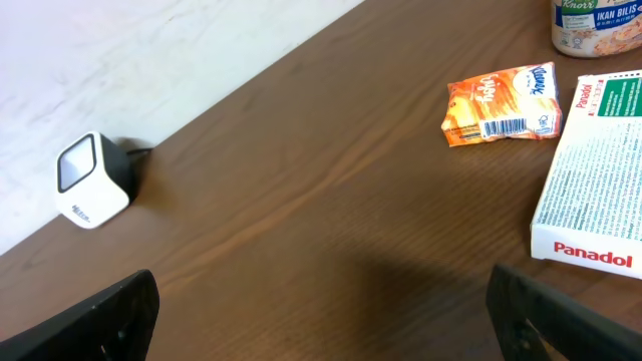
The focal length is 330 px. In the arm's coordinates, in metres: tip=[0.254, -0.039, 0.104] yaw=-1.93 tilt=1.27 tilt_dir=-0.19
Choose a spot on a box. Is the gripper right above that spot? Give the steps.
Box: at (592, 181)
Where the gripper would land: below the picture
Gap right in the picture: about 0.113 m
Gap up in the picture: about 0.078 m
Picture right, in the arm's axes = (cos(yaw), sin(yaw)) = (cos(-1.93), sin(-1.93)) = (-0.352, -0.936)
Picture up, in the arm's axes = (-sin(yaw), cos(yaw)) = (0.936, -0.352)
Move = gap right * picture right + gap up * picture up = 0.113 * (-0.352, -0.936) + 0.078 * (0.936, -0.352) = (0.033, -0.133) m
Target = tip + move = (0.254, -0.039) + (0.033, -0.133) = (0.287, -0.172) m
Distance to move = sqrt(0.033^2 + (-0.133)^2) = 0.137 m
Lined up (within 0.02 m)? 0.137 >= 0.02, so no
